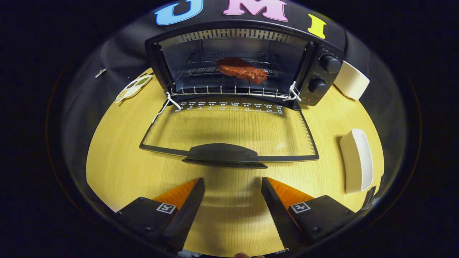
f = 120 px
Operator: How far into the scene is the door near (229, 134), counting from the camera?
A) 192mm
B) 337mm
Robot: A
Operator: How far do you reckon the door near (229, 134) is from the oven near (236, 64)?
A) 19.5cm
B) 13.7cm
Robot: B
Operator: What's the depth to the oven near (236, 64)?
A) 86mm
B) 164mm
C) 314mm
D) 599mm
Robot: B
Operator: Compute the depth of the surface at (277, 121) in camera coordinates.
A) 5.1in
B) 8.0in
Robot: B
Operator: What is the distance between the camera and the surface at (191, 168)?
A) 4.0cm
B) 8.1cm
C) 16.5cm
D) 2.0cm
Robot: C
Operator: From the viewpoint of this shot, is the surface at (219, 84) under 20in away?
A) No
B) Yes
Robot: B
